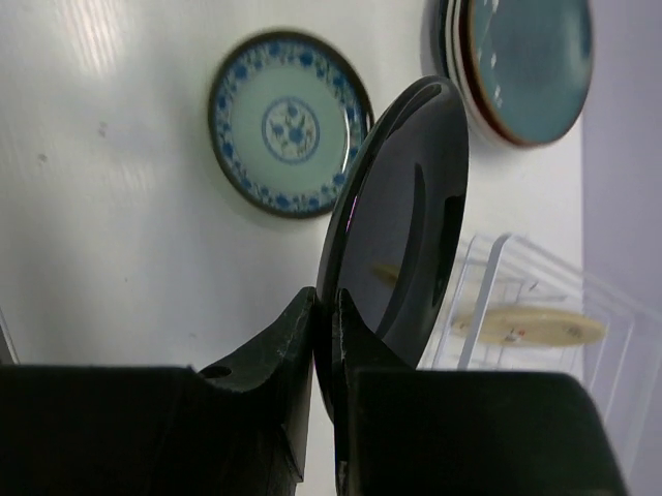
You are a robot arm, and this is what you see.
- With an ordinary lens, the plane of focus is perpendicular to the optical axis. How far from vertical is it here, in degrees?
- 58°.
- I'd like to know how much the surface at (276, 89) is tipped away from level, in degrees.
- 3°.
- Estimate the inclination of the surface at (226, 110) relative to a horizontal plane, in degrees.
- 25°.
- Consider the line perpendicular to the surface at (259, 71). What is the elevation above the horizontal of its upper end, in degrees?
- 67°.
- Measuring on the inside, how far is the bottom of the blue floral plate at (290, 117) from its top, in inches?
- 0.4 inches.
